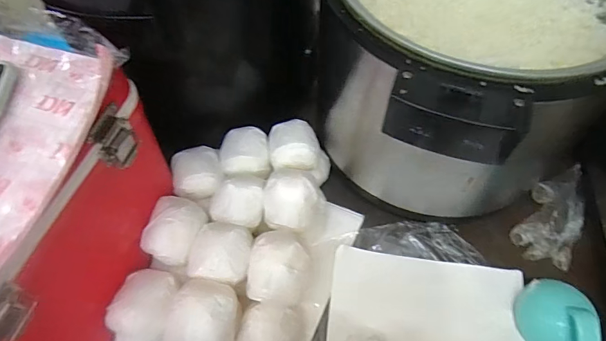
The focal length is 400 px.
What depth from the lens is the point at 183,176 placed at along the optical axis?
1.803ft

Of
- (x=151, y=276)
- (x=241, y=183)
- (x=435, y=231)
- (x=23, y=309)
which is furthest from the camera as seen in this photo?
(x=435, y=231)

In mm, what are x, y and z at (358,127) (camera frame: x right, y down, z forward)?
(76, -59, 554)

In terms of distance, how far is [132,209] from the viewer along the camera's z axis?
1.534 feet

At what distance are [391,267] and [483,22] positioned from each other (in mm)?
364

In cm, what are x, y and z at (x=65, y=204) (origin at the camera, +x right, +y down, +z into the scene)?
(-20.8, 3.0, 35.1)

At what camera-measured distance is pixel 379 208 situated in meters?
0.633

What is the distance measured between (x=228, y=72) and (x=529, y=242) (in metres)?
0.508

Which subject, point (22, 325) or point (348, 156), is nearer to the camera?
point (22, 325)

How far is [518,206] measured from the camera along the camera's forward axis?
598 millimetres

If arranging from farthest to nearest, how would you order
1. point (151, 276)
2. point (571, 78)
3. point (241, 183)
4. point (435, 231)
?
1. point (435, 231)
2. point (241, 183)
3. point (151, 276)
4. point (571, 78)

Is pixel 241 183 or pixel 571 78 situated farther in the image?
pixel 241 183

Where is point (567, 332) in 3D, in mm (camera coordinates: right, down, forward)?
(312, 191, 470)

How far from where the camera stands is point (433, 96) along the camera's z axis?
363mm

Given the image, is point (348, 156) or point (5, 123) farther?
point (348, 156)

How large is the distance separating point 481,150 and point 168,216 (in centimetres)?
35.9

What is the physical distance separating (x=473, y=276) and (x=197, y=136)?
44.7 cm

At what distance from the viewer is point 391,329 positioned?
53.2 centimetres

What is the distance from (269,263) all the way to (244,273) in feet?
0.118

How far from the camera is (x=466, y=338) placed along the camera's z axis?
0.518 meters

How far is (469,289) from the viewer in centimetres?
54.2

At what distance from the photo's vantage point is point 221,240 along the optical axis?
0.481m
